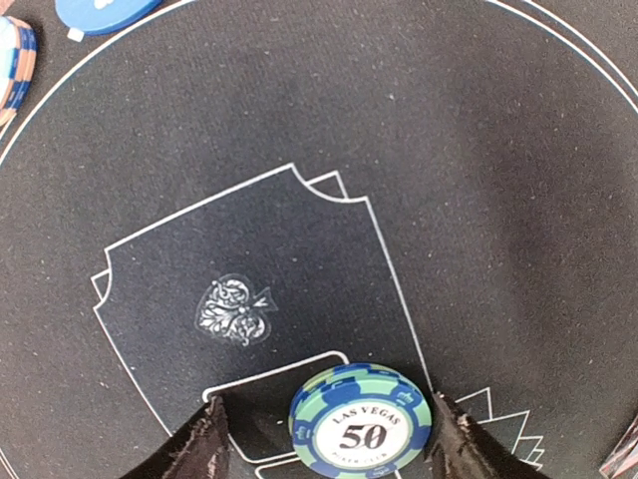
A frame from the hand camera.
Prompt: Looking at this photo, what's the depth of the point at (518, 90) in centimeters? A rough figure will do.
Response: 8 cm

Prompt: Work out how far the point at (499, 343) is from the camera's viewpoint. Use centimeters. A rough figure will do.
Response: 9 cm

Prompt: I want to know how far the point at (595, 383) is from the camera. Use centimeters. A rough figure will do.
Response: 10 cm

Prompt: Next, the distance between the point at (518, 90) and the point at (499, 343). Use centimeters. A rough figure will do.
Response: 7 cm

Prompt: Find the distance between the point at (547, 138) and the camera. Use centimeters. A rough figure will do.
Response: 8 cm

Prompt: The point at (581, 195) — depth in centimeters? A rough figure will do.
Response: 8 cm

